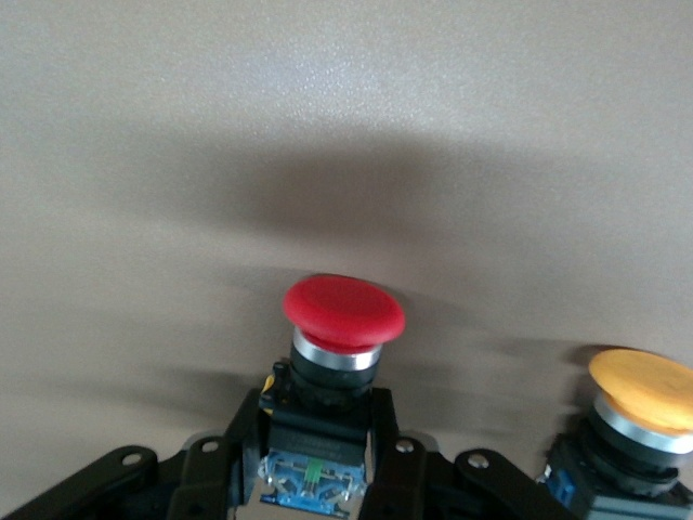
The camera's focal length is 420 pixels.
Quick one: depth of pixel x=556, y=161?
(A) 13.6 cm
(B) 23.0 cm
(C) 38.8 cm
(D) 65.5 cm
(A)
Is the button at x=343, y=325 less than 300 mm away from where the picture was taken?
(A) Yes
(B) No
(A)
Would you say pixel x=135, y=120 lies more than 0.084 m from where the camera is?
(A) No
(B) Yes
(B)
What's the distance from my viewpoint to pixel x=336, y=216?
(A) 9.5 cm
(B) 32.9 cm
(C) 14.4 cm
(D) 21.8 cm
(C)
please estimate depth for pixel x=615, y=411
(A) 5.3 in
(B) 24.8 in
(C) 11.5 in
(A)
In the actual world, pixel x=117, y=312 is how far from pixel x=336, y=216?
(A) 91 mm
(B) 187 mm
(A)
